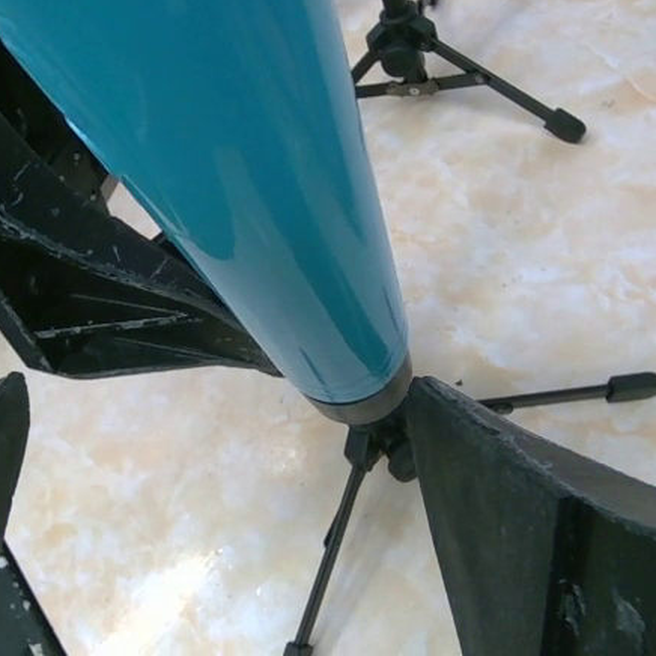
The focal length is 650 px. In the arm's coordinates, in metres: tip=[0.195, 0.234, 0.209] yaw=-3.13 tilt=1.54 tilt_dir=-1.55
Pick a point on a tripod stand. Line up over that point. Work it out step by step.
Tripod stand: pixel (400, 38)
Where the gripper would land: (399, 593)
Gap right in the image ~ 0.065 m
Gap up in the image ~ 0.295 m
Image right, in the arm's axes = (cos(yaw), sin(yaw)) = (cos(-3.13), sin(-3.13)) = (-1.000, -0.012)
Image up, in the arm's axes = (-sin(yaw), cos(yaw)) = (0.012, -1.000)
Move = gap right * image right + gap up * image up = 0.065 * (-1.000, -0.012) + 0.295 * (0.012, -1.000) = (-0.061, -0.296) m
Goal = tip + move = (0.195, 0.234) + (-0.061, -0.296) = (0.134, -0.062) m
Distance to move = sqrt((-0.061)**2 + (-0.296)**2) = 0.302 m
Already lined up (within 0.02 m)? 0.302 >= 0.02, so no
